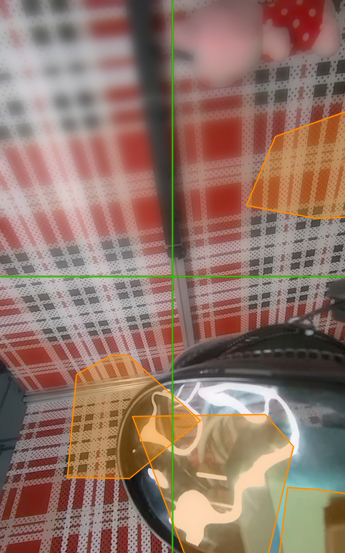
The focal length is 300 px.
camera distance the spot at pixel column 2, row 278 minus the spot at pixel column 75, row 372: -19.1 cm
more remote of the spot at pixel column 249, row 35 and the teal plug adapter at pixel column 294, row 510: The spot at pixel column 249, row 35
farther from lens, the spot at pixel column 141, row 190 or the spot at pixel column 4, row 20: The spot at pixel column 141, row 190
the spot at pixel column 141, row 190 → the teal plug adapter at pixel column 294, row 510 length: 57.4 cm
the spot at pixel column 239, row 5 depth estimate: 39.5 cm
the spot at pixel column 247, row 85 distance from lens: 52.6 cm
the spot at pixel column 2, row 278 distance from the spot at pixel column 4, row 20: 44.2 cm
